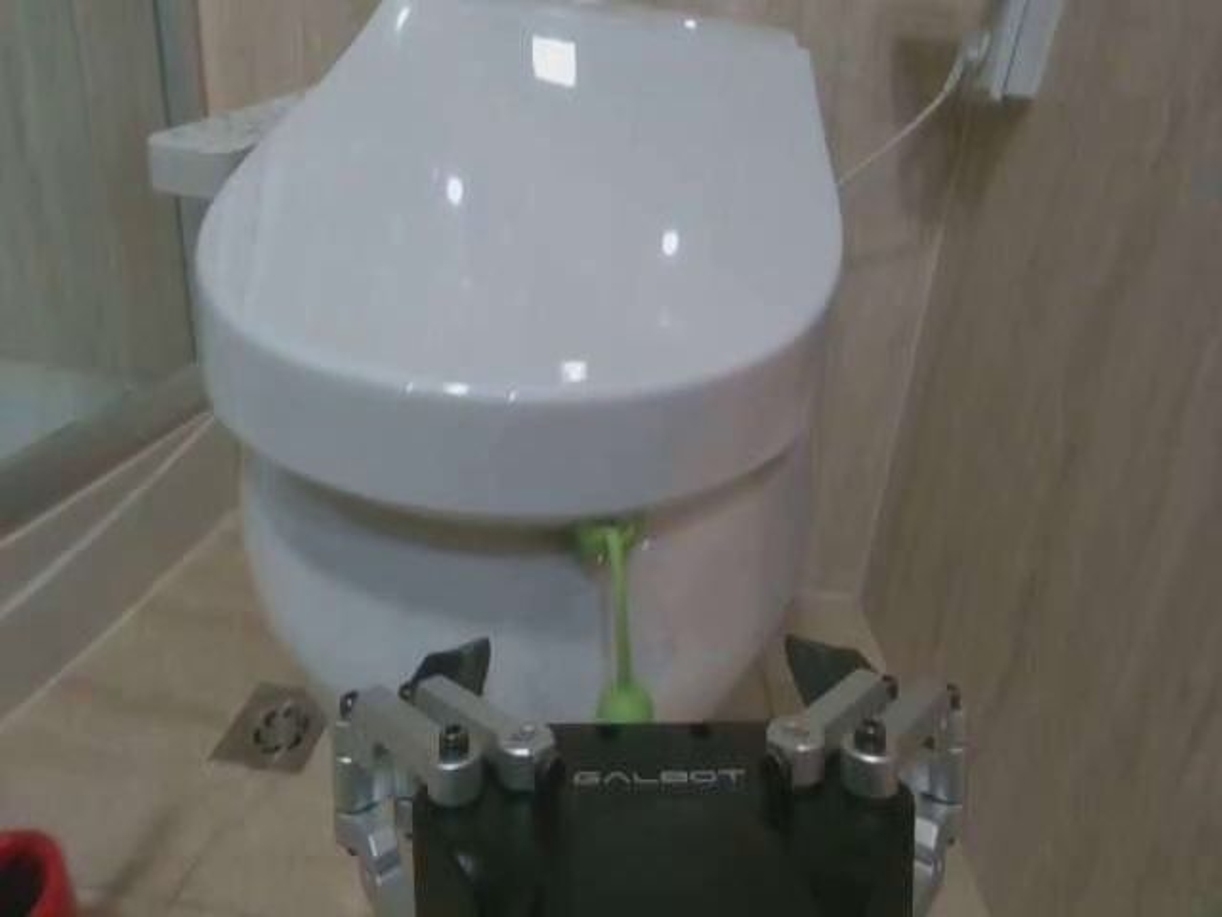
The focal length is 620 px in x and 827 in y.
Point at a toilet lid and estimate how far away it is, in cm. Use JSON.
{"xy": [447, 344], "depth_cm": 20.9}
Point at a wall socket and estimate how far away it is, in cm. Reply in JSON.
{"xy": [1016, 39], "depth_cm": 67.1}
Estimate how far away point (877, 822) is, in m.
0.12
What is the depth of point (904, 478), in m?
0.90
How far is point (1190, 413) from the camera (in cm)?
45.0
